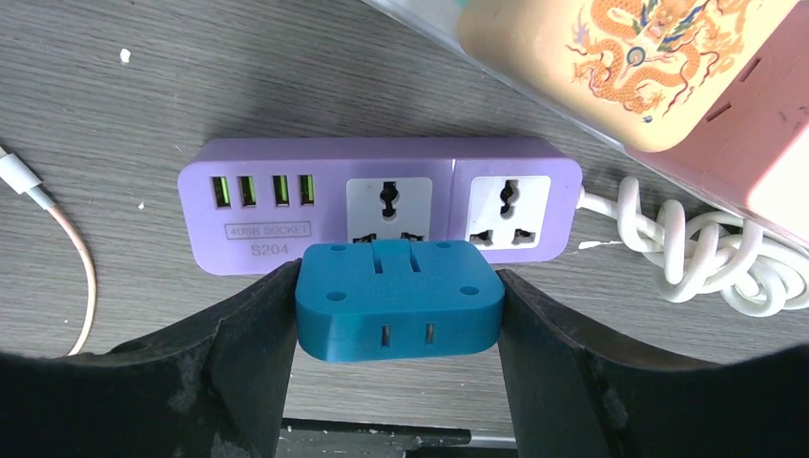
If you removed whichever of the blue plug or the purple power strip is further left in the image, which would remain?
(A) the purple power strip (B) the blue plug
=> B
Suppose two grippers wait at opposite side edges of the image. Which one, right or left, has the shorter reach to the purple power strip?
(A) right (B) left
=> B
